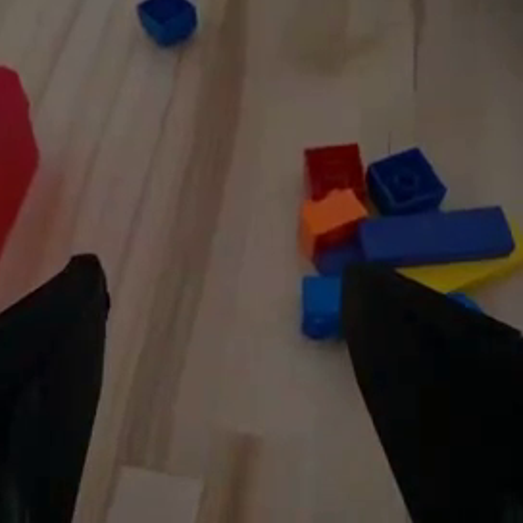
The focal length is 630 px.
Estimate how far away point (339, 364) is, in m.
0.324
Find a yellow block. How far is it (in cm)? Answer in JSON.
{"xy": [448, 275], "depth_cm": 32.7}
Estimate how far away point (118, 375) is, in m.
0.335
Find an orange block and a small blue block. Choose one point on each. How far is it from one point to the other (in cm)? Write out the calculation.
Orange block: at (333, 214), depth ≈ 33.7 cm
Small blue block: at (456, 235), depth ≈ 32.5 cm
Gap in the image plane ≈ 6.3 cm
Depth gap = 33.7 - 32.5 = 1.2 cm
Straight-line distance = √(gap in the image plane² + depth gap²) = √(6.3² + 1.2²) = 6.4 cm
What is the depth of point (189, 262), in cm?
36.7
